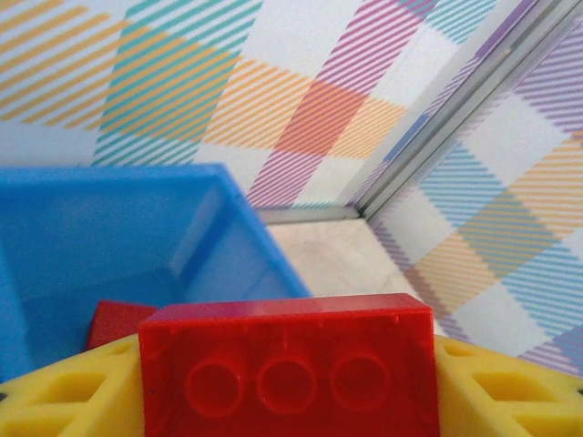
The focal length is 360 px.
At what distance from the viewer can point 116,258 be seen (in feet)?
0.827

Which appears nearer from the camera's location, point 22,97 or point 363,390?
point 363,390

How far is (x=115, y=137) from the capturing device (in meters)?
0.285

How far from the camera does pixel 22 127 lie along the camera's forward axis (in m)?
0.243

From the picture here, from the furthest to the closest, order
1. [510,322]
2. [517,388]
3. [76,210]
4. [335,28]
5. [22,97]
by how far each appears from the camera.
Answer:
1. [510,322]
2. [335,28]
3. [22,97]
4. [76,210]
5. [517,388]

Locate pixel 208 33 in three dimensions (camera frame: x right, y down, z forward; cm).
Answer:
(-5.6, -13.4, 25.6)

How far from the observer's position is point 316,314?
0.248 ft

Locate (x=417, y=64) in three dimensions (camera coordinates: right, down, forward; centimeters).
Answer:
(14.7, -17.5, 39.8)

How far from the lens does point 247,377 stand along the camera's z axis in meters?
0.076

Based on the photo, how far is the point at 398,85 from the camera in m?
0.412

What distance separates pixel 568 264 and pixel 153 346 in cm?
50.7

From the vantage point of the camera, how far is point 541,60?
434mm

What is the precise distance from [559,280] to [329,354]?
483 millimetres

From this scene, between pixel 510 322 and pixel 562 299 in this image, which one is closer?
pixel 562 299

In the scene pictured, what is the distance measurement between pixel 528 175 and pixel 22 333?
52.6cm

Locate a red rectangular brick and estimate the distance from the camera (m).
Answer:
(288, 364), 0.075 m

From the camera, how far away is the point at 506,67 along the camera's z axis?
436mm

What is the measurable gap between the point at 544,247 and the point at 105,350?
512 mm
